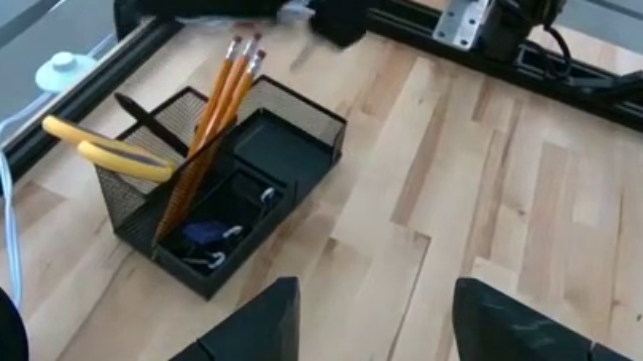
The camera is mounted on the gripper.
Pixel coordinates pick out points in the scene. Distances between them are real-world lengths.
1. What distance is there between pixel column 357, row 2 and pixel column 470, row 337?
It comes to 20.8 cm.
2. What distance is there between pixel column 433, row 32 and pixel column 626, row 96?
It comes to 24.3 cm.
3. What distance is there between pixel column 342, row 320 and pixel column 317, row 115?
It comes to 20.0 cm.
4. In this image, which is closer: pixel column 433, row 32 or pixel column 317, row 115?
Pretty sure it's pixel column 317, row 115.
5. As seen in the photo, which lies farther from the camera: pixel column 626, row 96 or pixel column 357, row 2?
Farther: pixel column 626, row 96
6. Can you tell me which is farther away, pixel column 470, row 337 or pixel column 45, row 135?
Pixel column 45, row 135 is deeper.
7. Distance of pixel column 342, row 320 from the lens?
41.6 cm.
